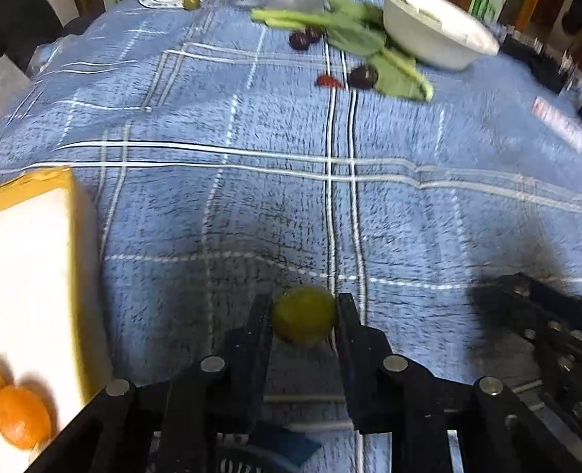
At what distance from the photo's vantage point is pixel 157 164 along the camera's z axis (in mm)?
193

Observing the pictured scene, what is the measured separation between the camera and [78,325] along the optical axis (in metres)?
0.107

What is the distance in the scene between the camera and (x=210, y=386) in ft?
0.238

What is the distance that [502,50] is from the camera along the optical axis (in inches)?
13.58

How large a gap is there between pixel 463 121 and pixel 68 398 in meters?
0.343

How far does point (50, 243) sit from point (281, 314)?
6.06 inches

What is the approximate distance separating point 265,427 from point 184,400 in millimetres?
80

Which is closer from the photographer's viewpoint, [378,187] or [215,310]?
[215,310]

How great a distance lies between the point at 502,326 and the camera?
0.154m

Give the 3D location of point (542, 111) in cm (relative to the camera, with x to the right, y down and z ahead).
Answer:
(31.3, -15.3, 27.8)

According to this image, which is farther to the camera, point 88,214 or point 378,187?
point 378,187

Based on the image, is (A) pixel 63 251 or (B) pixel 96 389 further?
(A) pixel 63 251

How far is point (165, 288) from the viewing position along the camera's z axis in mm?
157

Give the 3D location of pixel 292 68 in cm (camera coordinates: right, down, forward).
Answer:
(0.0, -15.2, 25.8)

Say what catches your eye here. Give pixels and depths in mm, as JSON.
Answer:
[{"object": "green fruit", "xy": [304, 315], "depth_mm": 130}]

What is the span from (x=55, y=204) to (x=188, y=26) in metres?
0.269

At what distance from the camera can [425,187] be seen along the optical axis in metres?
0.198

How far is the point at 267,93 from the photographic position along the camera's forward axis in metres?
0.204
